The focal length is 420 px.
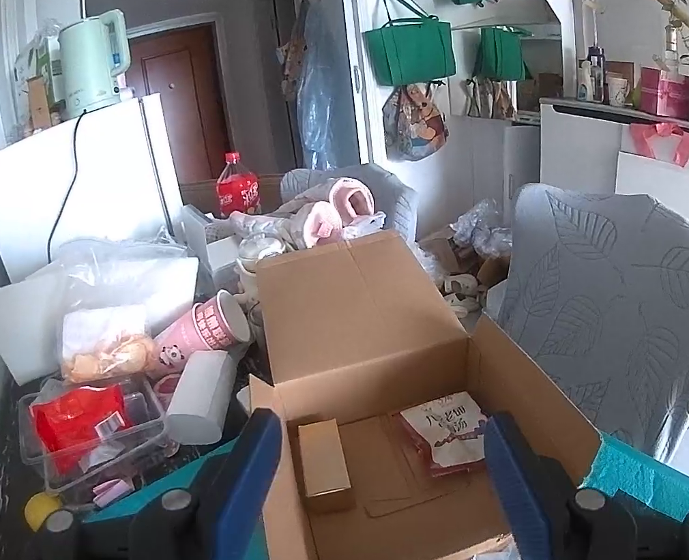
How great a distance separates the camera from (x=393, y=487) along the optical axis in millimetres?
394

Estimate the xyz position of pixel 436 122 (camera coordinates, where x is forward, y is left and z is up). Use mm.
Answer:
(2039, -463, 827)

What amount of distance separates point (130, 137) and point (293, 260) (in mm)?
605

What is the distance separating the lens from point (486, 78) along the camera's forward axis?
2226mm

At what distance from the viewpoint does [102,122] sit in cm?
82.4

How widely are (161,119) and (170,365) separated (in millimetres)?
659

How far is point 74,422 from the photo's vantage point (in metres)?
0.433

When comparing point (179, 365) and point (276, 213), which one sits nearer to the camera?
point (179, 365)

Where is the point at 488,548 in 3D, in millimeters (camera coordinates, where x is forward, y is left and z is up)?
(260, -107, -205)

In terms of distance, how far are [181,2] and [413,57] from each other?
2124mm

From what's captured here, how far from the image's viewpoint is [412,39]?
1756 mm

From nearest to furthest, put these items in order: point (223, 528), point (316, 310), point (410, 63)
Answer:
point (223, 528) → point (316, 310) → point (410, 63)

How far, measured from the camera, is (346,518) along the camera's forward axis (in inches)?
14.54

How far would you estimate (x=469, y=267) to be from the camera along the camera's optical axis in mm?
2019

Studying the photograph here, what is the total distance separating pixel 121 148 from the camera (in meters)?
0.873

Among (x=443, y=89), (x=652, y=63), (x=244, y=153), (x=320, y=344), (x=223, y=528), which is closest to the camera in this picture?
(x=223, y=528)

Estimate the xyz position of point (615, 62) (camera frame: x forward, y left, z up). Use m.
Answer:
(1.422, -1.197, 1.024)

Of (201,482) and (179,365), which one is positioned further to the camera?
(179,365)

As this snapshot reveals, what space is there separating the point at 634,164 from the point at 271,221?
4.491 ft

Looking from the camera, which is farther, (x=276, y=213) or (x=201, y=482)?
(x=276, y=213)

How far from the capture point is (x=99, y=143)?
83.4 centimetres

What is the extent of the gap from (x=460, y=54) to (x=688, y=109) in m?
1.413

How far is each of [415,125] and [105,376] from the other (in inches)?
74.07
